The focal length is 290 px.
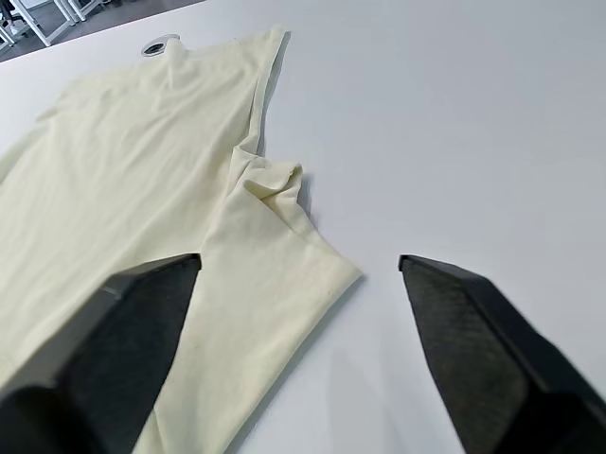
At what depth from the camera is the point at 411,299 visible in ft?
0.316

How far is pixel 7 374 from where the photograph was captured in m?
0.166

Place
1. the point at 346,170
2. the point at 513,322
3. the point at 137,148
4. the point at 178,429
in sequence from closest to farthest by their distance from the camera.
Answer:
the point at 513,322 < the point at 178,429 < the point at 346,170 < the point at 137,148

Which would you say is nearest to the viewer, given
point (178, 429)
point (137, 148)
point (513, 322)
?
point (513, 322)

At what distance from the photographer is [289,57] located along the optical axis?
0.931 feet

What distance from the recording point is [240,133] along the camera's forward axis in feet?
0.785

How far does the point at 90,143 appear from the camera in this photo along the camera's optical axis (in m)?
0.291

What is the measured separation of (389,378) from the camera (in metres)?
0.126

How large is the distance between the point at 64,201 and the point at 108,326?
26.5cm

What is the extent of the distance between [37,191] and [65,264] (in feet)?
0.393

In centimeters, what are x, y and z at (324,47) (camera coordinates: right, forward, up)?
(2.1, 27.7, 18.8)

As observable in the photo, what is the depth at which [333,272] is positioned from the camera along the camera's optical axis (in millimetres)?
152

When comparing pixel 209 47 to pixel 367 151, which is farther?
pixel 209 47

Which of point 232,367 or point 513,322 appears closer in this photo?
point 513,322

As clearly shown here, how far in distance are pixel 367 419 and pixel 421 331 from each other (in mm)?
57

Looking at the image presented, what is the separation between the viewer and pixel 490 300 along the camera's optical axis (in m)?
0.063

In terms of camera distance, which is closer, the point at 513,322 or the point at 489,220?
the point at 513,322

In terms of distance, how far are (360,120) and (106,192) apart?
0.712 feet

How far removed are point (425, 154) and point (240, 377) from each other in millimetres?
169

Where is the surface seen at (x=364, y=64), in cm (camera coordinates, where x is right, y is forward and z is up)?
(5.3, 24.8, 15.3)

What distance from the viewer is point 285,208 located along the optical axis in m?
0.176

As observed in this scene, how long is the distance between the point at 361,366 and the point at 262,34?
1.150ft

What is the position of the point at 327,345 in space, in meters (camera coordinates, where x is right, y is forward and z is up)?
(0.012, 0.140, -0.050)
